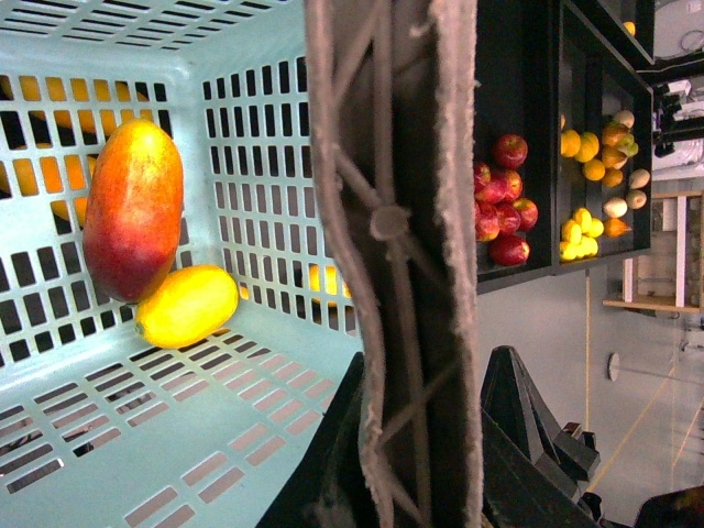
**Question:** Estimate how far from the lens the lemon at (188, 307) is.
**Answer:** Approximately 318 mm.

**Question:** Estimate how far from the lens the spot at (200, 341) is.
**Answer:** Approximately 342 mm.

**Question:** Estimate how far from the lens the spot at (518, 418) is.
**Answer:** Approximately 252 mm.

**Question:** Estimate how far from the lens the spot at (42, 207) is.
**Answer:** Approximately 269 mm.

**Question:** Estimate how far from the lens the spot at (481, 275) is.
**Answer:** Approximately 1010 mm.

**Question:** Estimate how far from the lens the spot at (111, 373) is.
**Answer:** Approximately 300 mm.

